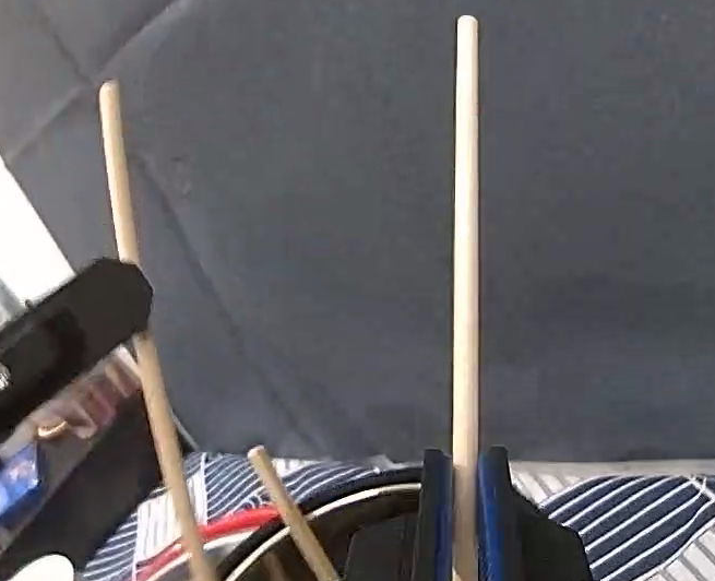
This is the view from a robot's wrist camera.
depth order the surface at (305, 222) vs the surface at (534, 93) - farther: The surface at (305, 222)
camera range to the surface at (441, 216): 0.292 metres
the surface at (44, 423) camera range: 0.607 metres
